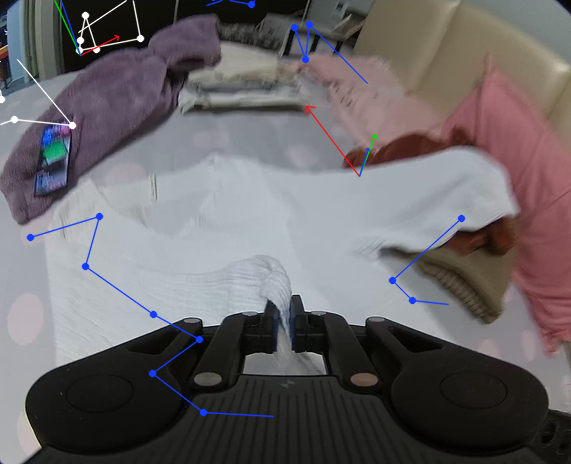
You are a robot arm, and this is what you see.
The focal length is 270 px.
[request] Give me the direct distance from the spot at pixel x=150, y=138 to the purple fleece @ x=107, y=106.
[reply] approx. 11 cm
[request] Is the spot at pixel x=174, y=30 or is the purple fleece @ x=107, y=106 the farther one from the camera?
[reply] the spot at pixel x=174, y=30
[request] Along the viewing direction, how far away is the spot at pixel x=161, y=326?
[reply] approx. 25 cm
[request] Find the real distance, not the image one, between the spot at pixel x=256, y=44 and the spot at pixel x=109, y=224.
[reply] approx. 66 cm
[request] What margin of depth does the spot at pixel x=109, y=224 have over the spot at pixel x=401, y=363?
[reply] approx. 24 cm
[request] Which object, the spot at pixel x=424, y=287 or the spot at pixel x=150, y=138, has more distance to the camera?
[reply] the spot at pixel x=150, y=138
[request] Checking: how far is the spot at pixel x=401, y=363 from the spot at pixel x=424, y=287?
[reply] approx. 36 cm
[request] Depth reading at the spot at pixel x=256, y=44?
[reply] approx. 63 cm
